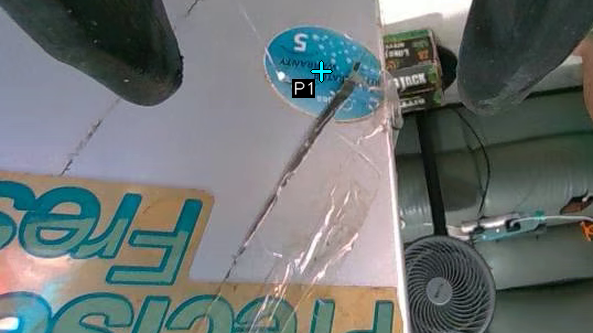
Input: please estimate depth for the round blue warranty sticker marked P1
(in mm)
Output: 283 millimetres
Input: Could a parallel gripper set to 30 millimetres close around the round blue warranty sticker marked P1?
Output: Nope
